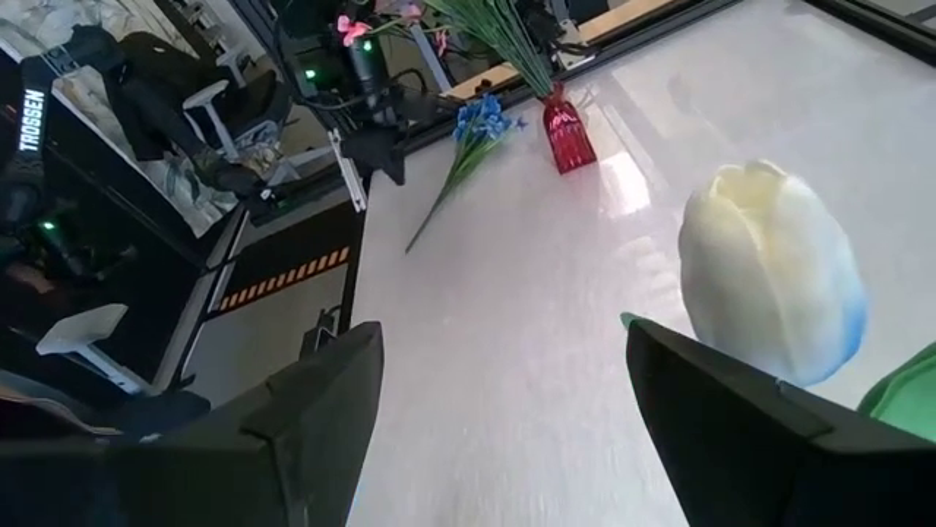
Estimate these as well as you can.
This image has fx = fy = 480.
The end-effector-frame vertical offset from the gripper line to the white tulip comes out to 18 mm up.
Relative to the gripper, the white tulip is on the right.
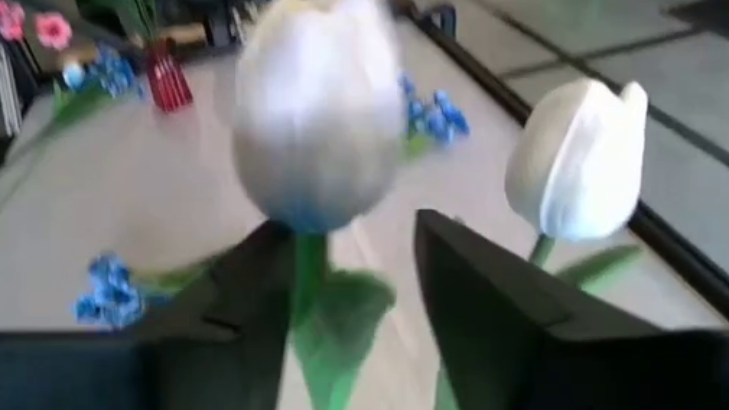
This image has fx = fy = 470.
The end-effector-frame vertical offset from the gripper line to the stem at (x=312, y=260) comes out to 5 mm down.
